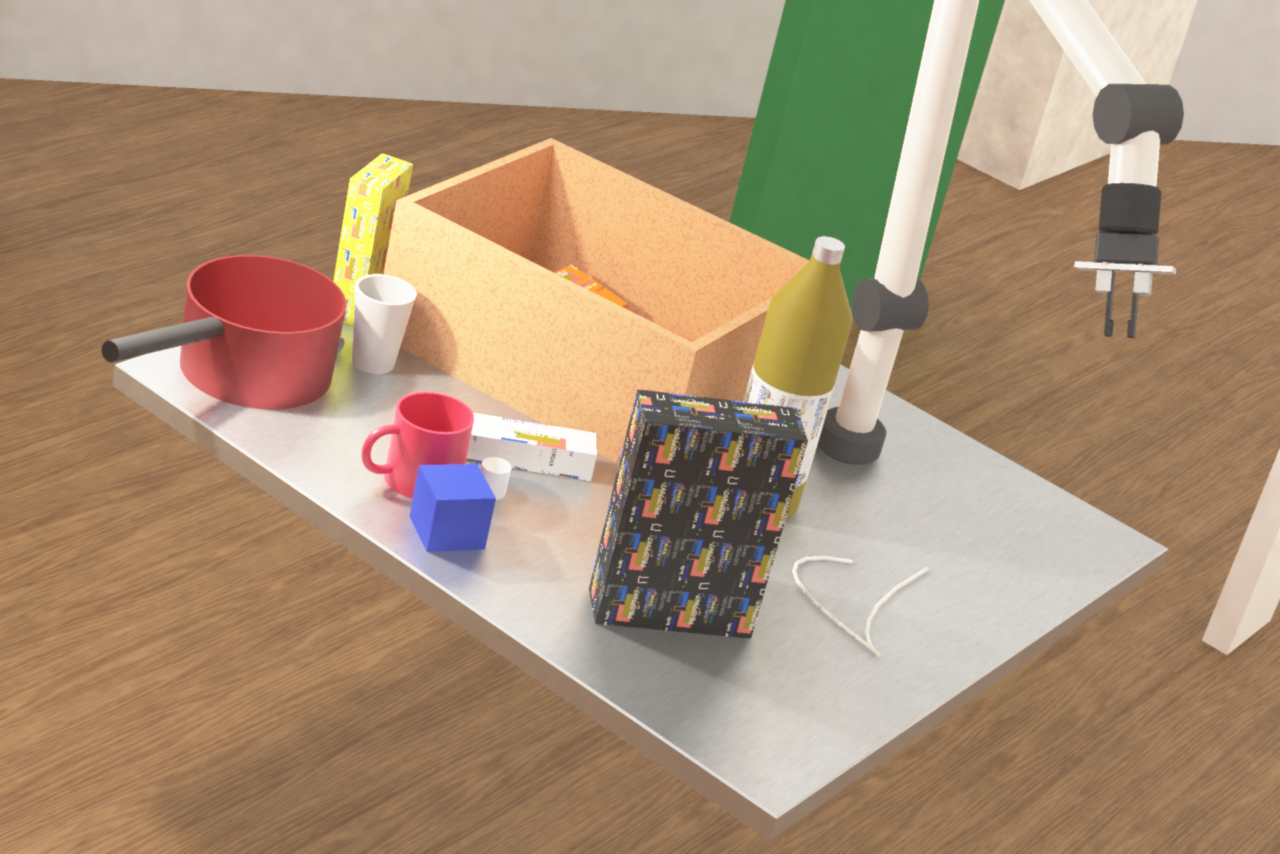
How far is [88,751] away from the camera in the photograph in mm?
3021

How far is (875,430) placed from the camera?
267.8cm

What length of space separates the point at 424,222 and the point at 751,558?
23.13 inches

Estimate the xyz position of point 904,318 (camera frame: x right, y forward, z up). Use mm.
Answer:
(289, 2589, 119)

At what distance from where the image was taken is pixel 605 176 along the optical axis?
9.210 ft

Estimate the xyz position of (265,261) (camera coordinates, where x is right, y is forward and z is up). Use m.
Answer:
(-0.411, 2.600, 0.182)

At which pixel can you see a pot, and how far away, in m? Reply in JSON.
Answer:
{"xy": [246, 352], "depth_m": 2.471}

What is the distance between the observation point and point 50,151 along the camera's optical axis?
443.8cm

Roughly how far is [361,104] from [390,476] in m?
2.613

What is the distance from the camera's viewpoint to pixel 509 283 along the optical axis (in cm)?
256.6

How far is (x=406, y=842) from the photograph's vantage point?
9.844ft

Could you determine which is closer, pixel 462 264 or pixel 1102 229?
pixel 1102 229

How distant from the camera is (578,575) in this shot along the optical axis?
7.763 feet

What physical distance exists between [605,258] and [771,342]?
0.453m

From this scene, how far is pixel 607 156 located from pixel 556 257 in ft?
6.890

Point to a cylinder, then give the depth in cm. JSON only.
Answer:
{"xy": [496, 475], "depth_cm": 243.7}

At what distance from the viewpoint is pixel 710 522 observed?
7.394 feet

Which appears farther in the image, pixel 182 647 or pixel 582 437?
pixel 182 647
